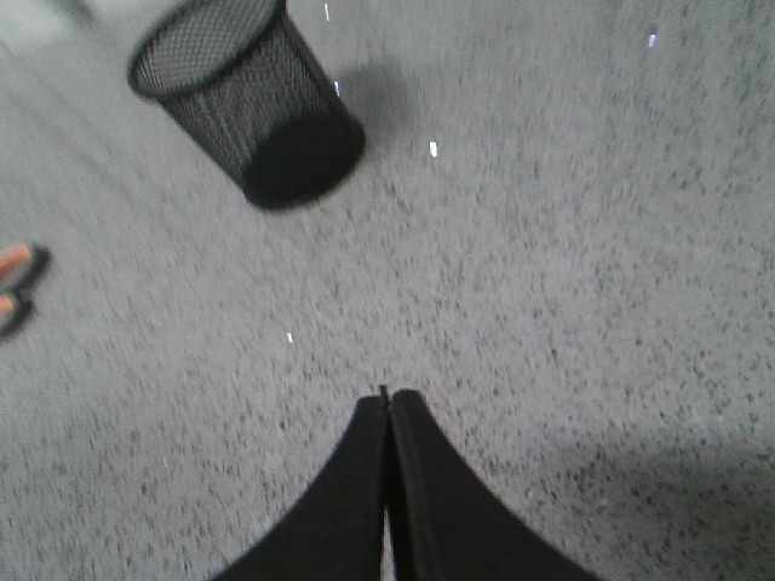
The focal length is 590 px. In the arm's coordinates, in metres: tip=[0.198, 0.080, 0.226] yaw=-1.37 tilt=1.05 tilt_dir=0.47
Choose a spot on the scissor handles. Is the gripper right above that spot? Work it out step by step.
Scissor handles: at (13, 258)
Spot straight below the gripper: (538, 547)
Offset right in the picture ~ -0.323 m
Offset up in the picture ~ 0.221 m
Picture right, in the arm's axes = (cos(yaw), sin(yaw)) = (cos(-1.37), sin(-1.37)) = (0.199, -0.980)
Picture up, in the arm's axes = (-sin(yaw), cos(yaw)) = (0.980, 0.199)
Move = offset right * picture right + offset up * picture up = -0.323 * (0.199, -0.980) + 0.221 * (0.980, 0.199) = (0.152, 0.361) m
Goal = tip + move = (0.198, 0.080) + (0.152, 0.361) = (0.350, 0.441) m
Distance to move = sqrt(0.152**2 + 0.361**2) = 0.392 m
Lined up (within 0.02 m)? 0.392 >= 0.02, so no
